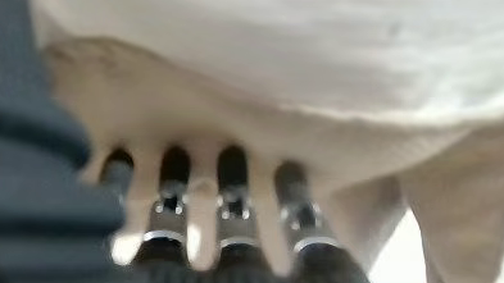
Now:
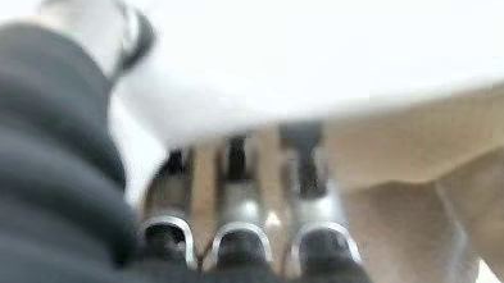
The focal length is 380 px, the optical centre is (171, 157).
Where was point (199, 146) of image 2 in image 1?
moved
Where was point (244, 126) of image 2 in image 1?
moved
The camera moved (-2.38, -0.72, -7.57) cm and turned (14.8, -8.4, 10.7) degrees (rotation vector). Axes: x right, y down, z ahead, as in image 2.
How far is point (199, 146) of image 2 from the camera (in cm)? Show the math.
In image 1: it moved, so can't triangulate
Estimated depth ≈ 10.7 cm
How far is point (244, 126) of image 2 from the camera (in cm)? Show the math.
In image 1: it moved, so can't triangulate
Estimated depth ≈ 10.4 cm
